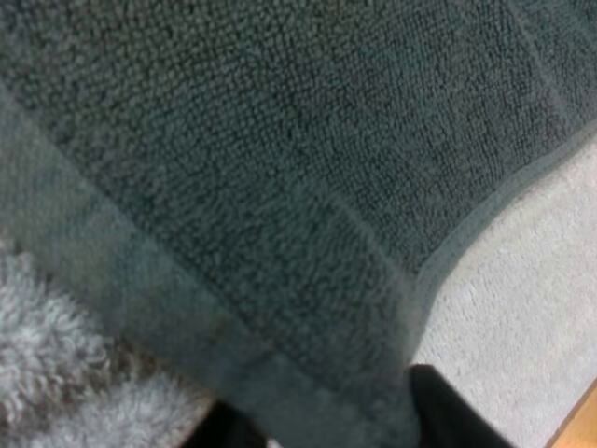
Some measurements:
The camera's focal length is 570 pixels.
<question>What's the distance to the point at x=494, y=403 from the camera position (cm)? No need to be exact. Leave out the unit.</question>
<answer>22</answer>
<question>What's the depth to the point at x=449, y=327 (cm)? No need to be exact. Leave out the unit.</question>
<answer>19</answer>
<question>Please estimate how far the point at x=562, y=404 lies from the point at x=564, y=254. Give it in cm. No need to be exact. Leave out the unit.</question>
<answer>8</answer>
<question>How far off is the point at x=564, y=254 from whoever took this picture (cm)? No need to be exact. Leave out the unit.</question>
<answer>23</answer>
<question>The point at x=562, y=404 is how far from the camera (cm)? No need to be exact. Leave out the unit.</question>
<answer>27</answer>
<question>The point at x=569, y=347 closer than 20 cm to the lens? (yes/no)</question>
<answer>no</answer>
